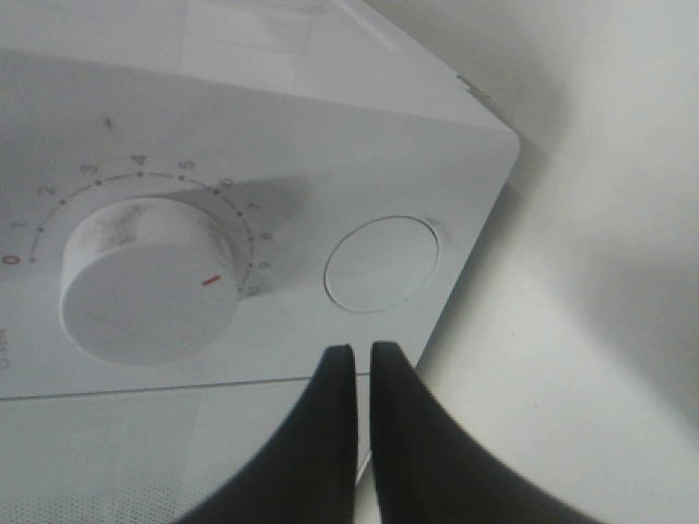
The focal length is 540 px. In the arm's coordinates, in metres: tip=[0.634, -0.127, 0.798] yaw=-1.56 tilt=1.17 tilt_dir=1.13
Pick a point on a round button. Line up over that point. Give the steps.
Round button: at (382, 262)
Going straight down, the gripper lands at: (587, 361)
Error right in the picture ~ -0.030 m
Error up in the picture ~ 0.026 m
Picture right, in the arm's axes = (cos(yaw), sin(yaw)) = (cos(-1.56), sin(-1.56)) = (0.011, -1.000)
Picture up, in the arm's axes = (-sin(yaw), cos(yaw)) = (1.000, 0.011)
Move = error right * picture right + error up * picture up = -0.030 * (0.011, -1.000) + 0.026 * (1.000, 0.011) = (0.026, 0.030) m
Target = tip + move = (0.634, -0.127) + (0.026, 0.030) = (0.660, -0.097) m
Distance to move = sqrt(0.026**2 + 0.030**2) = 0.040 m
Lined up to begin with (within 0.02 m)? 0.040 >= 0.02, so no
